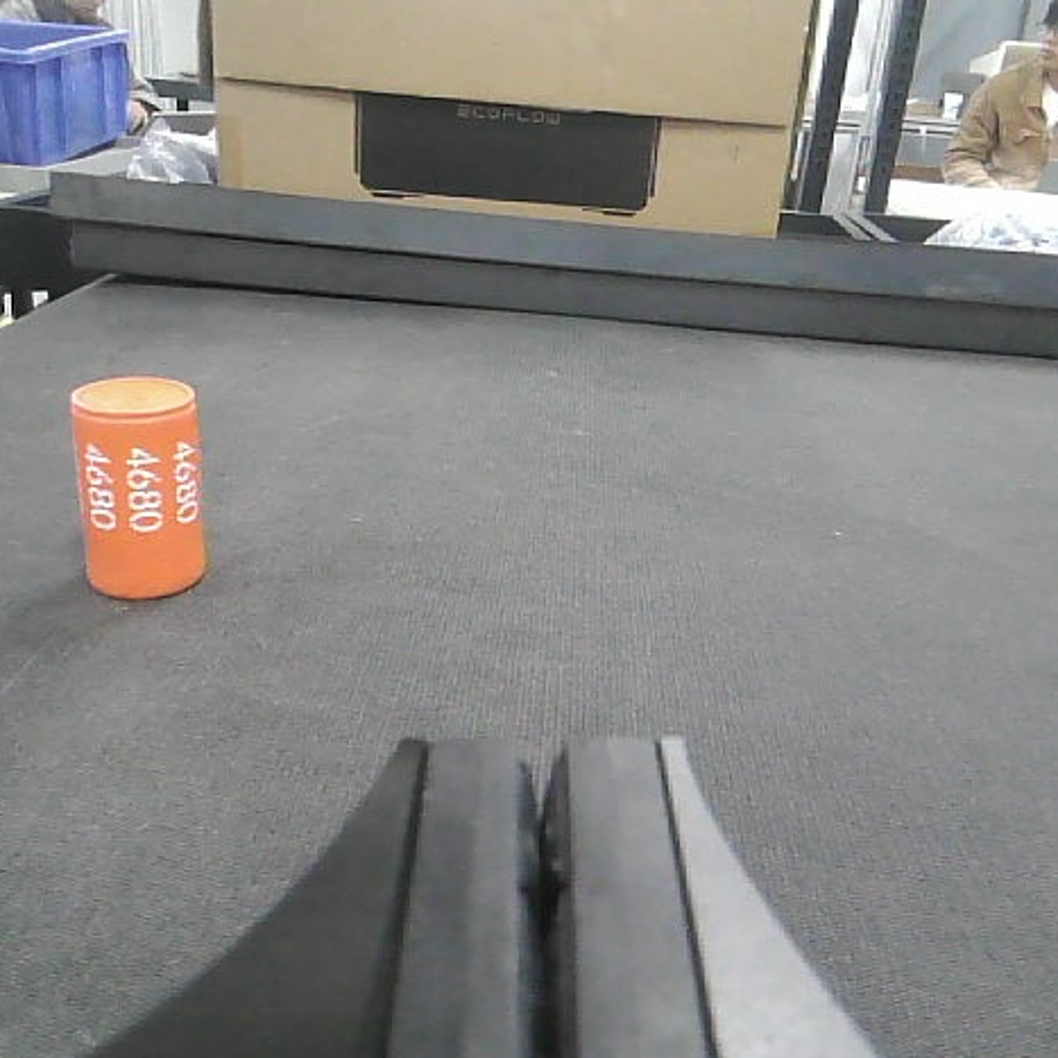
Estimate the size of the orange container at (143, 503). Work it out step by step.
Actual size ≈ 9.0 cm
Edges: (131, 376), (152, 597)
Size in pixels = √((152 − 131)² + (597 − 376)²) = 222 px
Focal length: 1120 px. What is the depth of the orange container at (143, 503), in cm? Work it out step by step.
Distance = focal length × actual size ÷ size in pixels = 1120 × 9.0 ÷ 222 = 45.4 cm
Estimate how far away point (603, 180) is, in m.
0.91
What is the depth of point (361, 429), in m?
0.65
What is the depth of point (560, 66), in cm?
86.6
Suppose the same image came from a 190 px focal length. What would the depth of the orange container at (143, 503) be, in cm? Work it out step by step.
Distance = focal length × actual size ÷ size in pixels = 190 × 9.0 ÷ 222 = 7.7 cm
